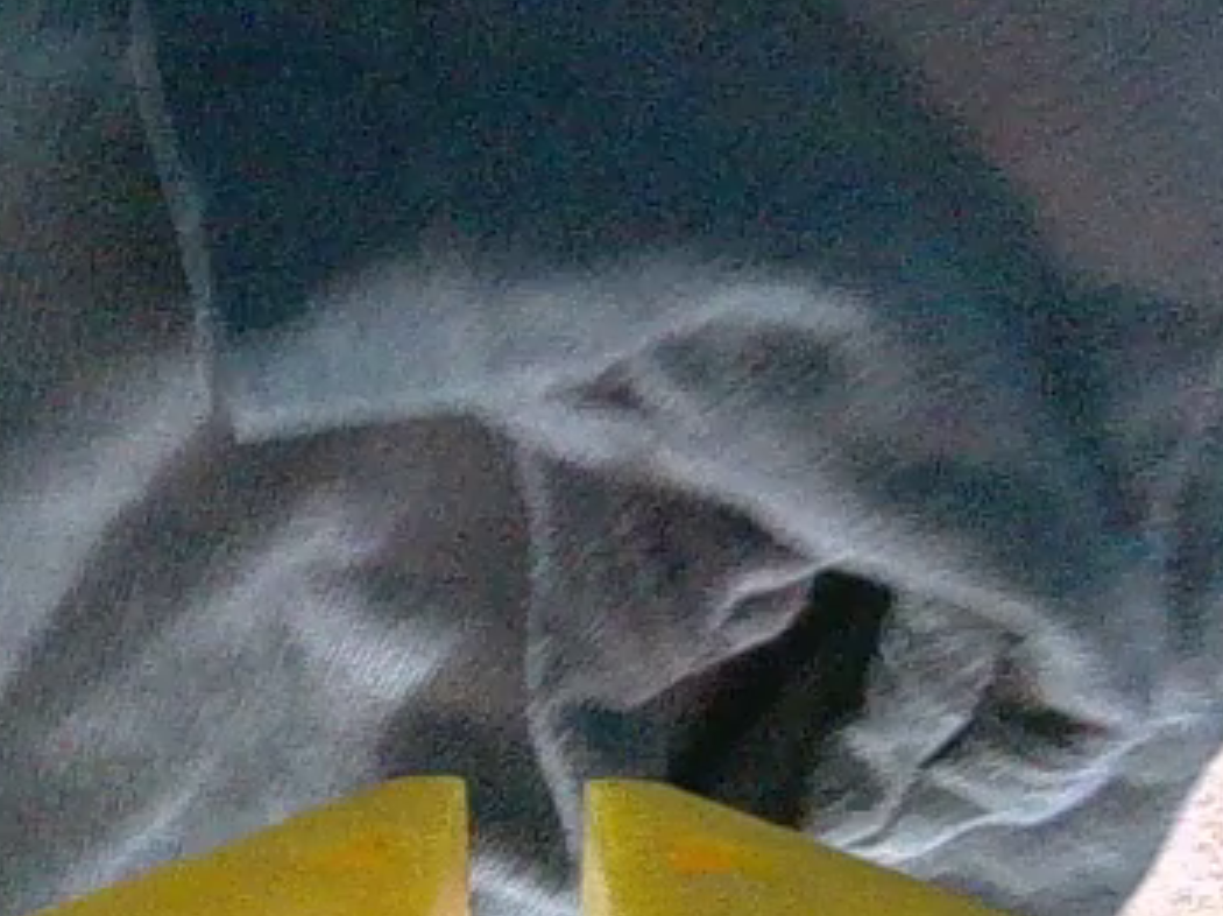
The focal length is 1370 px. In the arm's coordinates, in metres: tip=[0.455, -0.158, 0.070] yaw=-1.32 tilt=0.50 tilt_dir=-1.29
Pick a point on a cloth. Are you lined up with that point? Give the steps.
Cloth: at (525, 155)
Where the gripper would land: (285, 506)
Error right in the picture ≈ 0.020 m
Error up in the picture ≈ 0.035 m
Picture right, in the arm's axes = (cos(yaw), sin(yaw)) = (cos(-1.32), sin(-1.32)) = (0.248, -0.969)
Picture up, in the arm's axes = (-sin(yaw), cos(yaw)) = (0.969, 0.248)
Move = error right · picture right + error up · picture up = 0.020 · (0.248, -0.969) + 0.035 · (0.969, 0.248) = (0.039, -0.011) m
New position = tip + move = (0.455, -0.158) + (0.039, -0.011) = (0.494, -0.169) m
Distance to move = √(0.039² + (-0.011)²) = 0.041 m
Lined up (within 0.02 m)? 0.041 ≥ 0.02, so no
